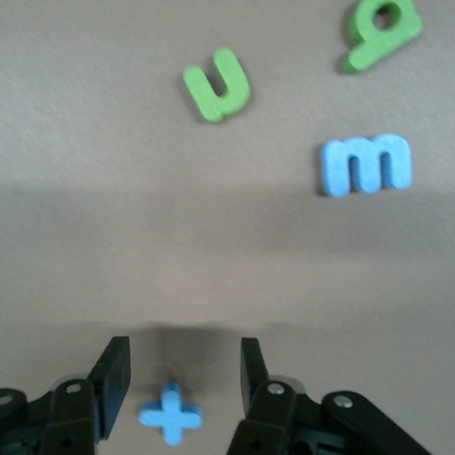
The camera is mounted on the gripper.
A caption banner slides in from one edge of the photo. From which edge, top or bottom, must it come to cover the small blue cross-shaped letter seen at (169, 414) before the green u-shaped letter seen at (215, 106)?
bottom
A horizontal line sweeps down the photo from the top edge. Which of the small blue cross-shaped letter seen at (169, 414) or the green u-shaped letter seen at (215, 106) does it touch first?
the green u-shaped letter
